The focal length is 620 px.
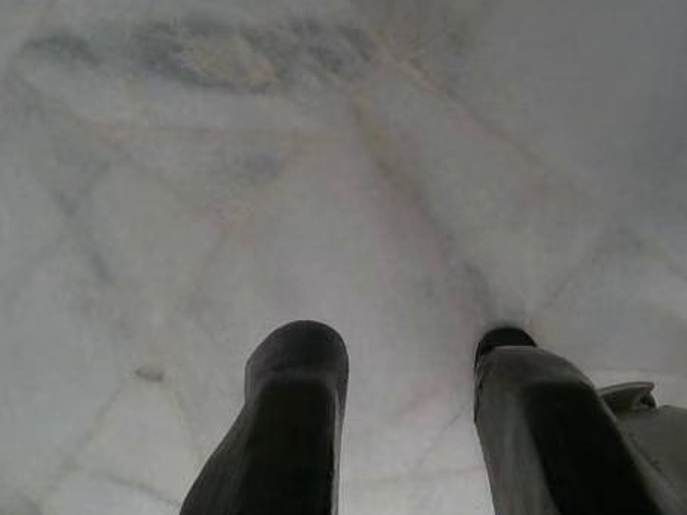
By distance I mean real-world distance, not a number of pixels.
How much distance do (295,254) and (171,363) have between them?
0.185 meters

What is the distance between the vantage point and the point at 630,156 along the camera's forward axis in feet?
2.088

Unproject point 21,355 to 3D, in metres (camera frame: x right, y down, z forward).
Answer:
(-0.368, 0.113, 0.705)

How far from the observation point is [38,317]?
70.2cm

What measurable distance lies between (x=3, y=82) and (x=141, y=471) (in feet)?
1.533

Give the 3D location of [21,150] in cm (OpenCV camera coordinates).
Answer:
(-36.3, -12.1, 70.8)

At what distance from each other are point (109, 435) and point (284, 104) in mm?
419

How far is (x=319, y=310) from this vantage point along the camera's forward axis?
26.20 inches

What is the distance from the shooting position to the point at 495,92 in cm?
65.2

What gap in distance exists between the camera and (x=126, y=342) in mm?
690

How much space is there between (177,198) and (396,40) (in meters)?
0.291

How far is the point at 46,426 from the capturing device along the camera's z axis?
2.303 ft

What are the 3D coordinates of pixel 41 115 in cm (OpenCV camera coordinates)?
(-33.9, -15.9, 70.6)

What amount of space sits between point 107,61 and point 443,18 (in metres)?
0.369

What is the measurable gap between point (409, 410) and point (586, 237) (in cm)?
26.1

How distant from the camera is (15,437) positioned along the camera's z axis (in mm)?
706

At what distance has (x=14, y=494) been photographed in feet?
2.321

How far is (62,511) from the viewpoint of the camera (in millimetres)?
700
